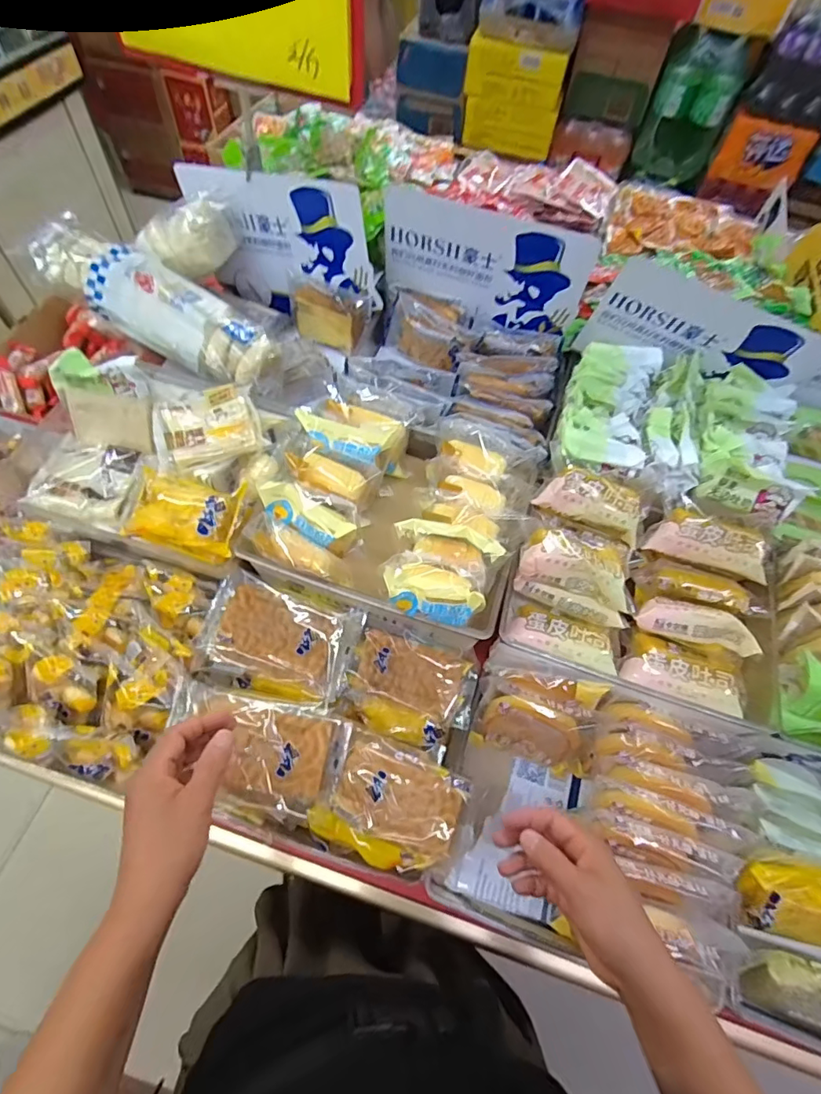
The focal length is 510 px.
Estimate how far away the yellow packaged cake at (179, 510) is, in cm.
58.7
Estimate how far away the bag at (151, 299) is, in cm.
69.3
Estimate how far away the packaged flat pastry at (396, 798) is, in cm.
51.6
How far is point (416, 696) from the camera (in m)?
0.58
